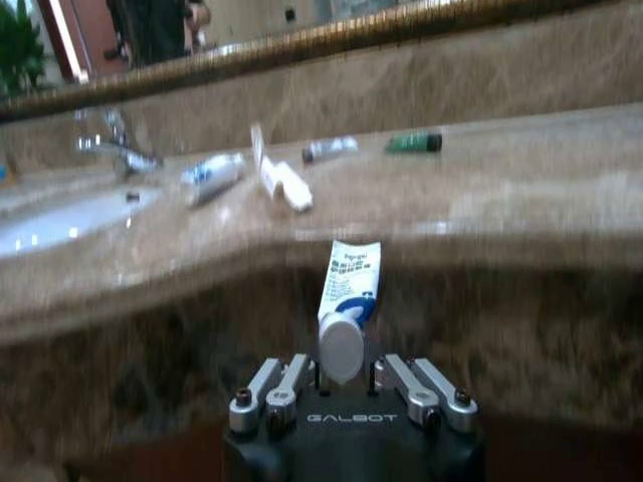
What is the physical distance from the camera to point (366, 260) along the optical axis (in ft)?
1.004
